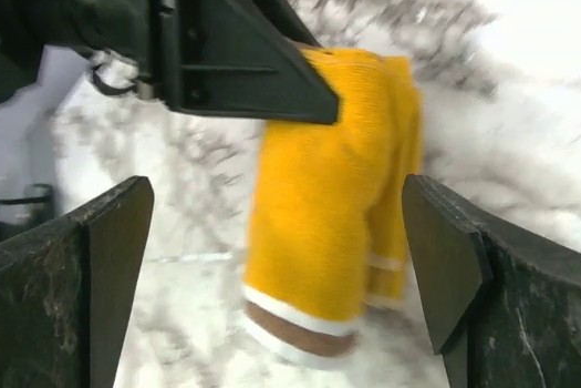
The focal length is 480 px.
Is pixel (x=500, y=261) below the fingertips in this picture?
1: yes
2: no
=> 1
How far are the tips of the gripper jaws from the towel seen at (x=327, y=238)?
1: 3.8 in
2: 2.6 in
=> 2
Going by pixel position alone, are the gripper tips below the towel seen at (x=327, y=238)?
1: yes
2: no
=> 2
